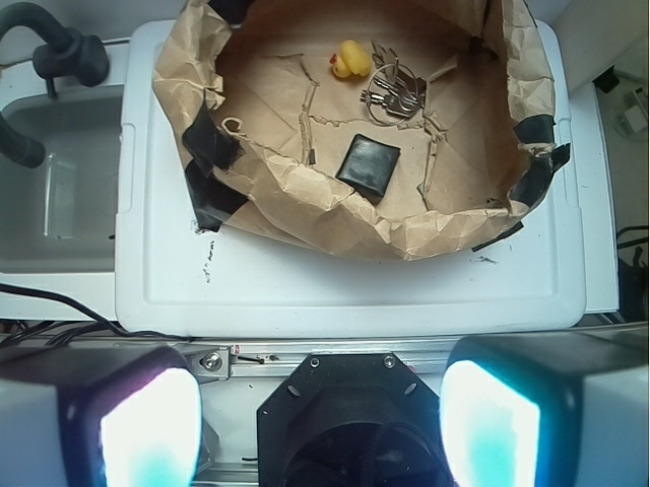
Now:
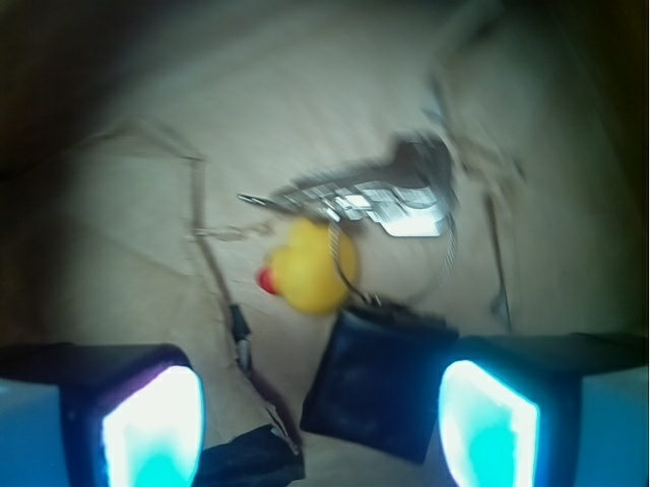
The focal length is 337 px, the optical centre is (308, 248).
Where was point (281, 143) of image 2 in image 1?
[356, 92]
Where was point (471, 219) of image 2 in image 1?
[421, 148]
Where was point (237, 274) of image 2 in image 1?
[318, 137]
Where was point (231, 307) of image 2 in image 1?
[311, 149]
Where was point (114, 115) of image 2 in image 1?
[286, 50]
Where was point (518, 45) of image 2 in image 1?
[462, 90]
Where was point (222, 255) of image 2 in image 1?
[314, 127]
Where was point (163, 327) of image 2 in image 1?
[275, 148]
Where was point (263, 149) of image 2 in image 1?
[348, 91]
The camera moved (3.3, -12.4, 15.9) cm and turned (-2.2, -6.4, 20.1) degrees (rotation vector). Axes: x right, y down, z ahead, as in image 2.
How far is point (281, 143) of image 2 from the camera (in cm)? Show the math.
Same point in image 1: (356, 92)
Lens distortion: small
Corrected for the turn = (356, 92) rotated by (2.2, 6.4, -20.1) degrees = (334, 60)
Parallax in y = 60 - 143 = -83 px
Pixels from centre = 60 - 248 = -188 px
Depth = (focal length * move down - pixels from centre * move ahead) / parallax = (337 * (-12.4) - (-188) * 15.9) / (-83) = (-4178.8 - (-2989.2)) / (-83) = -1189.6 / (-83) = 14.3 cm
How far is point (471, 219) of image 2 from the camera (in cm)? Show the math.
Same point in image 1: (421, 148)
Lens distortion: small
Corrected for the turn = (421, 148) rotated by (2.2, 6.4, -20.1) degrees = (419, 88)
Parallax in y = 88 - 219 = -131 px
Pixels from centre = 88 - 248 = -160 px
Depth = (focal length * move down - pixels from centre * move ahead) / parallax = (337 * (-12.4) - (-160) * 15.9) / (-131) = (-4178.8 - (-2544)) / (-131) = -1634.8 / (-131) = 12.5 cm
